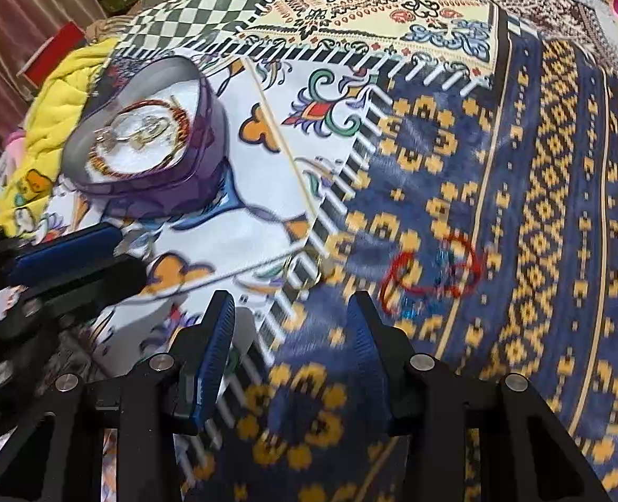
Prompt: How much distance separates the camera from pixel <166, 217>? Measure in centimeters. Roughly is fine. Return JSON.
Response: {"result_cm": 16}

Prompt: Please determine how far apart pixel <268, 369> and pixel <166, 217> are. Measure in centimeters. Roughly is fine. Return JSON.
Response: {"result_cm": 9}

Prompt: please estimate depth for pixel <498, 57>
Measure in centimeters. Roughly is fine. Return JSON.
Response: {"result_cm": 13}

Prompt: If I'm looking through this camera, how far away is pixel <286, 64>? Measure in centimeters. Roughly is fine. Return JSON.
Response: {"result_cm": 18}

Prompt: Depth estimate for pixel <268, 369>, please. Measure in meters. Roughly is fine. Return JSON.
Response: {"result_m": 0.12}

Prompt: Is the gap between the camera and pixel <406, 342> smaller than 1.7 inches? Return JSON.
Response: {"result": false}

